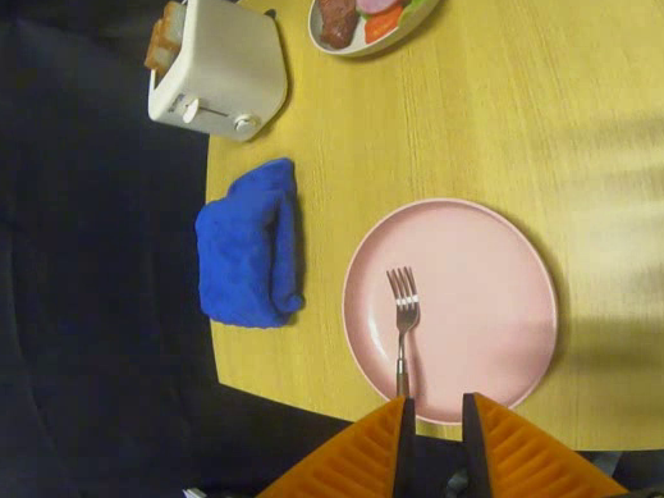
Measured from the camera, the spot at 120,453 is 31.1 inches away.
Relative to the camera, the spot at 592,488 sits at a depth of 2.7 inches.
The estimated distance from the spot at 448,133 to the spot at 274,177 is 8.7 inches.
